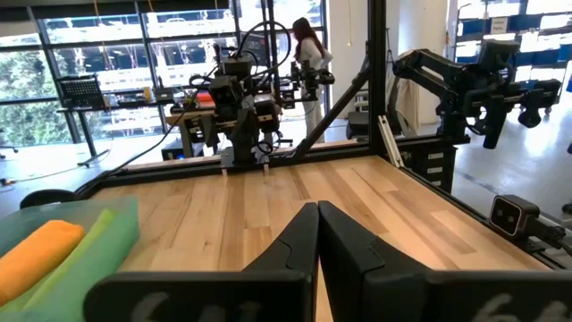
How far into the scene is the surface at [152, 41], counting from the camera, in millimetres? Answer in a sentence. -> Along the camera's viewing axis, the surface at [152, 41] is 3297mm out.
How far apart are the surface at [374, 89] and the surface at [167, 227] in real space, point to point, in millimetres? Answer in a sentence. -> A string stretched from the surface at [374, 89] to the surface at [167, 227] would measure 584mm.
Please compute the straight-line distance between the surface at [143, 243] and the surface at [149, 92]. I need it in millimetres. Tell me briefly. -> The surface at [143, 243] and the surface at [149, 92] are 3194mm apart.
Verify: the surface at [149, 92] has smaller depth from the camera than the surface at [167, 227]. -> No.
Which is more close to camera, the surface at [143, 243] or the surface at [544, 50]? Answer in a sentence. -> Comparing the surface at [143, 243] with the surface at [544, 50], the nearer to the camera is the surface at [143, 243].
